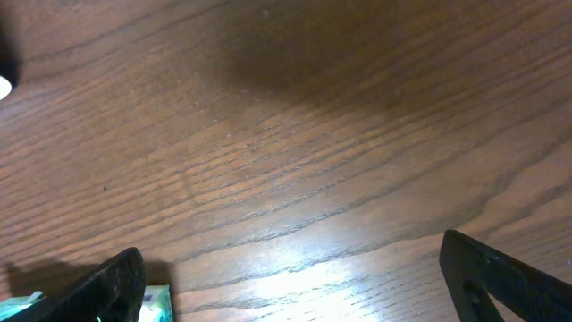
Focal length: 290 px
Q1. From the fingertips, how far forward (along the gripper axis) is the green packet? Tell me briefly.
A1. 5.4cm or so.

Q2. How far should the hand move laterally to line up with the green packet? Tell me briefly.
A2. Looks like 7.9cm left.

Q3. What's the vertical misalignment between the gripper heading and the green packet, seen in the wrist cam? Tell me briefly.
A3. Jog 8.7cm down.

